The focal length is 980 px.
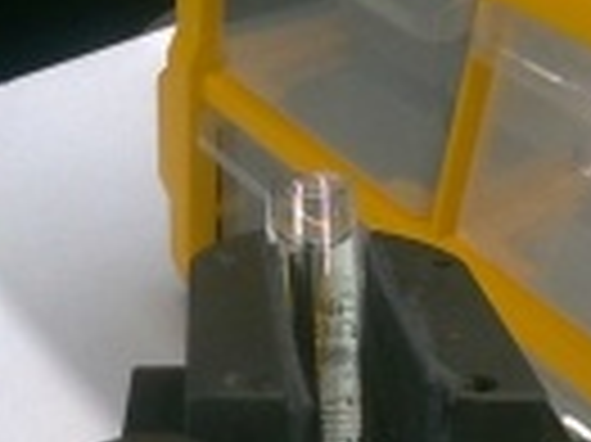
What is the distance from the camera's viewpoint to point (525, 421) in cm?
7.5

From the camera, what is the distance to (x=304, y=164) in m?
0.35

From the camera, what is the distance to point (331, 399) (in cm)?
9.0

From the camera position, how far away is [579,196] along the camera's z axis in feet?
0.87

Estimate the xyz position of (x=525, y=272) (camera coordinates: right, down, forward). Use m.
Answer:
(0.067, 0.015, 0.291)

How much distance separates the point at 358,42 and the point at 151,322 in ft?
0.60

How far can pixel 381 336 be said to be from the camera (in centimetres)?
8.9

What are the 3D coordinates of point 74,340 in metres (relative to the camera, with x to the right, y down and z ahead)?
(-0.098, 0.053, 0.426)

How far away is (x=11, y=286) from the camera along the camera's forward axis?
1.472 ft

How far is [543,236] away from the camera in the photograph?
0.922 feet

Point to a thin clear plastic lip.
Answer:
(318, 322)

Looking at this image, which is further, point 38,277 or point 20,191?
point 20,191

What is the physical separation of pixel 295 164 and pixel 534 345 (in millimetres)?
111

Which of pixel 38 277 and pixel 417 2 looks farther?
pixel 38 277

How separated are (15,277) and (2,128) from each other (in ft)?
0.41

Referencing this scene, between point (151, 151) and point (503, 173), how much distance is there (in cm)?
28.8

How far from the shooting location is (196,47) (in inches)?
14.55

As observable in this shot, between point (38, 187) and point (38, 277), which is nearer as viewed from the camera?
point (38, 277)
